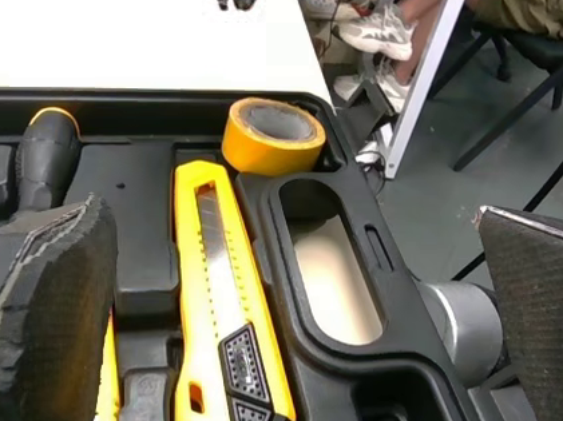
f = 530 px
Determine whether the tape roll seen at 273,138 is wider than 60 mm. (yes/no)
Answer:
No
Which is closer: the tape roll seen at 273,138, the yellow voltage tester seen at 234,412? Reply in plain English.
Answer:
Closer: the yellow voltage tester
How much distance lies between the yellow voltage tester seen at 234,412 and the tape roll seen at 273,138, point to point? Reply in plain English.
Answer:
I get 131 mm.
